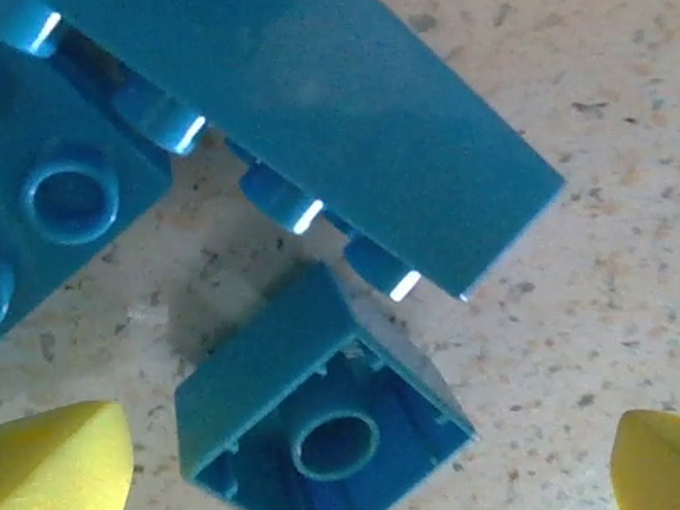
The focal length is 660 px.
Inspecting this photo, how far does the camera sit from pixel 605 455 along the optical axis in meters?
0.151

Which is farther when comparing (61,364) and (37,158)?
(61,364)

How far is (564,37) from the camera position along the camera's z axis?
10.0 centimetres

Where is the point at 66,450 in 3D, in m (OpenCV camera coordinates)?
(-0.032, 0.023, 0.079)

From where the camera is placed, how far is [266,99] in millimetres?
65

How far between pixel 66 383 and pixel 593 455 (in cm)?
11.3

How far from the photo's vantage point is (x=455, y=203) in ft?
0.238

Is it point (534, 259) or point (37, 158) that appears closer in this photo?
point (37, 158)

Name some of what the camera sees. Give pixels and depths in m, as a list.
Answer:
- long brick (252, 44): 0.062 m

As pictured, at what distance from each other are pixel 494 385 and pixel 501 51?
0.066 meters

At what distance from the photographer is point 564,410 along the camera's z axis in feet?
0.461

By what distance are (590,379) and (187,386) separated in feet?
0.276

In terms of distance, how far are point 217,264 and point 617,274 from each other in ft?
0.252

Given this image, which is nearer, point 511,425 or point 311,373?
point 311,373

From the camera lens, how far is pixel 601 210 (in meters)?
0.118

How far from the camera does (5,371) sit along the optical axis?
102mm

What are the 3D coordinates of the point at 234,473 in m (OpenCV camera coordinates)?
(-0.015, 0.031, 0.095)

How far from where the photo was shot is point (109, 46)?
0.195 feet
